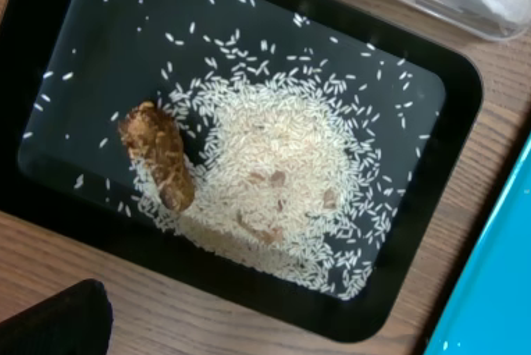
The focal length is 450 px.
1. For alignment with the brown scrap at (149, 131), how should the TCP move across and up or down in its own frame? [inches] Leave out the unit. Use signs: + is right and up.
(-4.2, -1.5)
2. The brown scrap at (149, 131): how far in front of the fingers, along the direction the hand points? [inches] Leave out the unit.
6.9
